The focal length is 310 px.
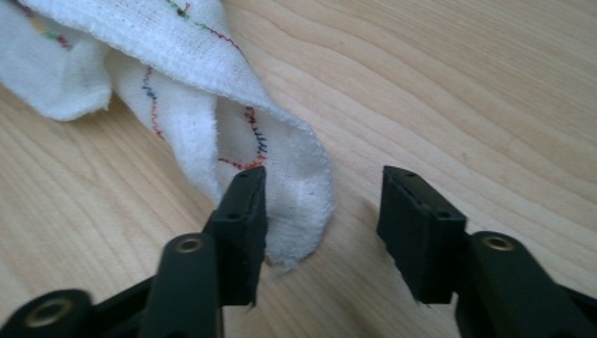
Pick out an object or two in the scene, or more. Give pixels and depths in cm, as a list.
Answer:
- cloth [296, 183]: 9.5 cm

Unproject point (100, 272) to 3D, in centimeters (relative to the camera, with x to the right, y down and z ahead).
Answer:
(-6.8, 3.6, 10.5)

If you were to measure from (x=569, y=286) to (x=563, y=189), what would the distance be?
0.118ft

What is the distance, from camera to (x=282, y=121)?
0.091m

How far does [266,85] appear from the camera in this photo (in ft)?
0.451

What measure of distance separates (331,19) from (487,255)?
0.437 feet

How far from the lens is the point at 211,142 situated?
0.085 m

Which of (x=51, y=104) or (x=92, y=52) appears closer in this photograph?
(x=92, y=52)

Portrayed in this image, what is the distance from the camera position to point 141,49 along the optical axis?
8.3 cm

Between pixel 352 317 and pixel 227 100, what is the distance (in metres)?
0.080

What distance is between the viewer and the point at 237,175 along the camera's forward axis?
85 mm

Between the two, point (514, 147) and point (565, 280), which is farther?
point (514, 147)

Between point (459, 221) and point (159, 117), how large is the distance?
8.6 centimetres

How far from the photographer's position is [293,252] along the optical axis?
4.19 inches

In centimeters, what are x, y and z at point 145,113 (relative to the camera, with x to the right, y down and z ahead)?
(-4.9, -1.8, 9.7)

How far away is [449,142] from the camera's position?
12.4cm

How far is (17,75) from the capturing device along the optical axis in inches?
4.81
